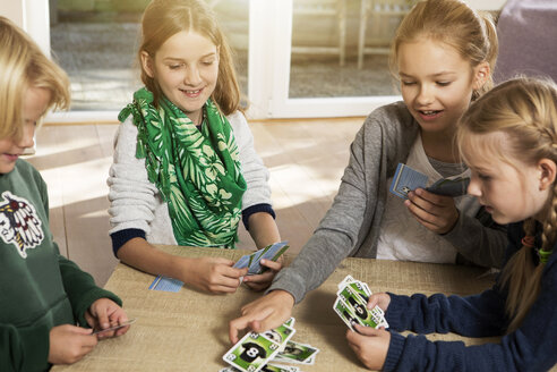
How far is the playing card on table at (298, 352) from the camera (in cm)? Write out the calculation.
Endpoints: (273, 358), (314, 362)
True size ≈ 7.9 cm
Apparent size = √((314 - 273)² + (362 - 358)²) = 41 px
Focal length ≈ 670 px
Distance = focal length × true size / apparent size = 670 × 7.9 / 41 = 129.1 cm
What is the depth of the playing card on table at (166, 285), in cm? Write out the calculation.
Endpoints: (151, 283), (182, 286)
True size ≈ 7.2 cm
Apparent size = √((182 - 151)² + (286 - 283)²) = 31 px
Distance = focal length × true size / apparent size = 670 × 7.2 / 31 = 155.6 cm
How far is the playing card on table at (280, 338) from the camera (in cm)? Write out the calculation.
Endpoints: (263, 332), (284, 348)
True size ≈ 5.1 cm
Apparent size = √((284 - 263)² + (348 - 332)²) = 26 px
Distance = focal length × true size / apparent size = 670 × 5.1 / 26 = 131.4 cm
